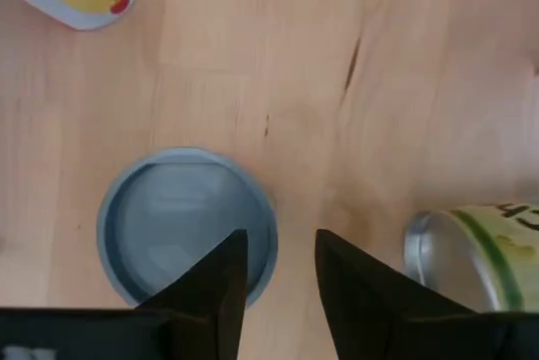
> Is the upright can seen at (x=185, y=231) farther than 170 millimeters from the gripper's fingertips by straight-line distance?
No
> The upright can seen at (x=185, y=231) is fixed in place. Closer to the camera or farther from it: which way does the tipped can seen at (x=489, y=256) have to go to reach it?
Farther
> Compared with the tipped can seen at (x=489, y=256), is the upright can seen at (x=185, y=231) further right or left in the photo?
Left
